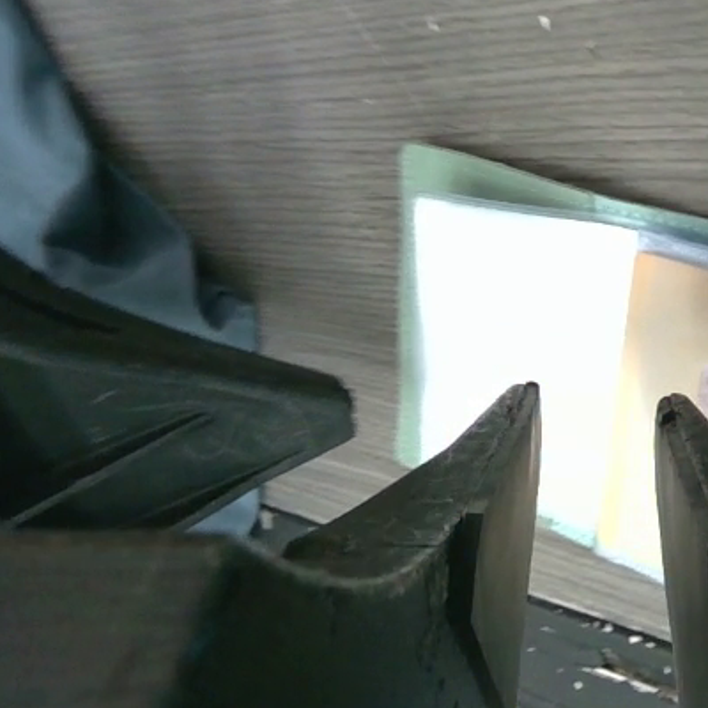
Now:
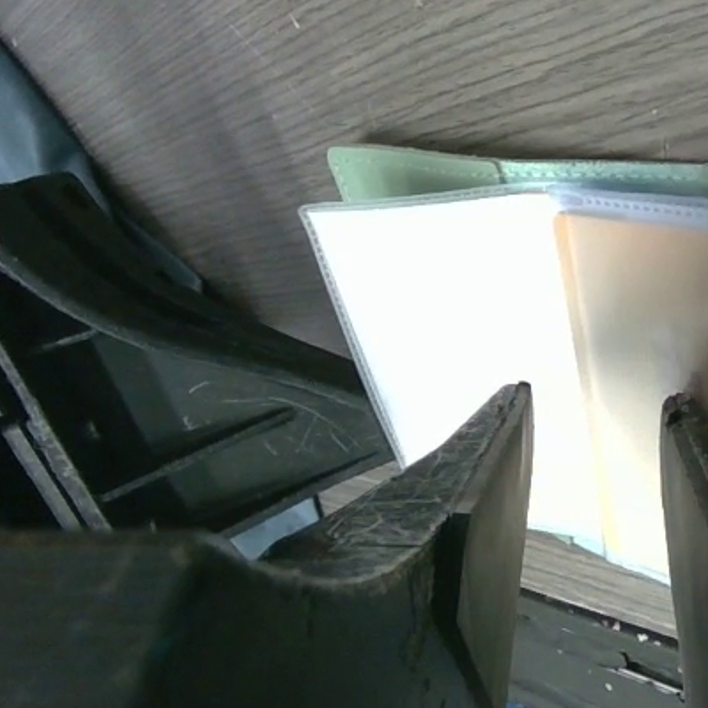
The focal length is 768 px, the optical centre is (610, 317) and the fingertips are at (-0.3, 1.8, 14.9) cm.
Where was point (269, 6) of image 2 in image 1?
[405, 1]
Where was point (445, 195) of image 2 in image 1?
[540, 210]
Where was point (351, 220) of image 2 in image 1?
[447, 211]
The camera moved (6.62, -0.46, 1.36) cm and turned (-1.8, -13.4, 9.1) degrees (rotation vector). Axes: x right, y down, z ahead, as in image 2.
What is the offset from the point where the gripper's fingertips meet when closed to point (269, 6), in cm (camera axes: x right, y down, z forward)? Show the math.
In image 1: (405, 1)
Lens distortion: small
Without the rotation = (405, 1) rotated by (1.8, 13.4, -9.1) degrees = (540, 8)
Disparity in x = 540 - 269 = 271 px
Pixels from centre = 540 - 610 = -70 px
Depth = (focal length * move right - pixels from centre * move ahead) / disparity = (768 * 6.62 - (-70) * 1.36) / 271 = (5084.16 - (-95.2)) / 271 = 5179.36 / 271 = 19.1 cm
Right of the camera = (x - centre x) * depth / focal length = (269 - 610) * 19.1 / 768 = -8.5 cm
Down from the camera = (y - centre y) * depth / focal length = (6 - 317) * 19.1 / 768 = -7.7 cm
Offset = (right, down, depth) - fingertips = (-8.5, -7.7, 19.1) - (-0.3, 1.8, 14.9) = (-8.2, -9.5, 4.2) cm
If I closed now, would that point be between the fingertips? no
